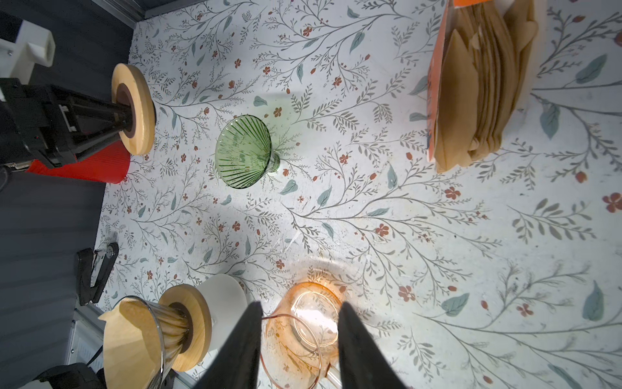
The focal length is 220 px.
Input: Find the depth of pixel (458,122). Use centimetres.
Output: 20.9 cm
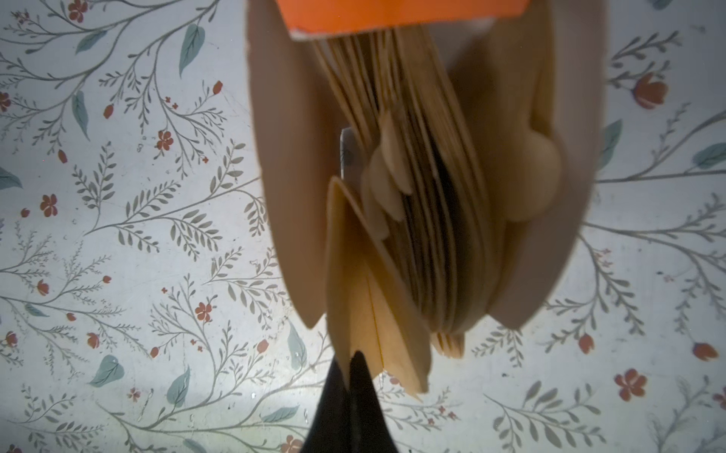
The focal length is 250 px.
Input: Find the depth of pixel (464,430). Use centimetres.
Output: 15.8 cm
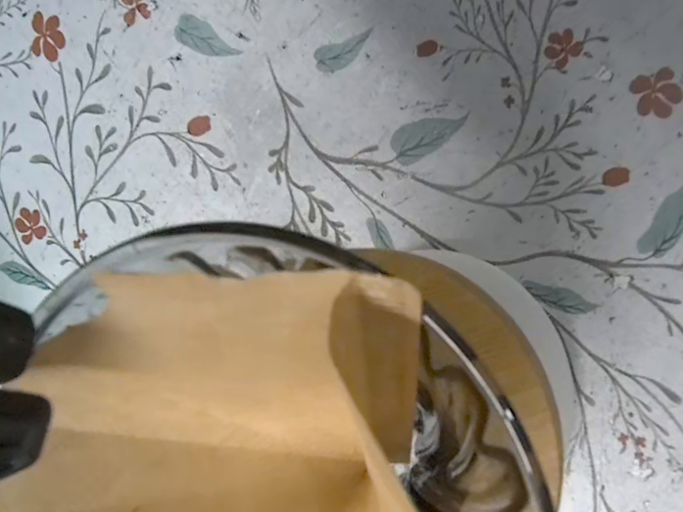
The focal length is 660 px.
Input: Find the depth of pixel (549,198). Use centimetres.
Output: 23.6 cm
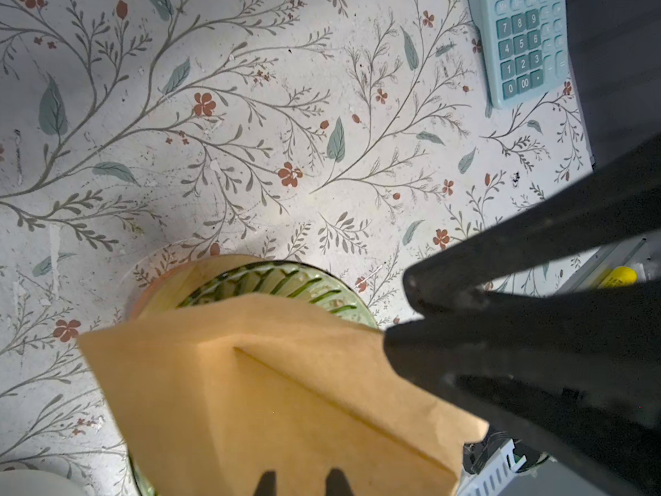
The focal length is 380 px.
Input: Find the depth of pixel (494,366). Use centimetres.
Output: 7.3 cm
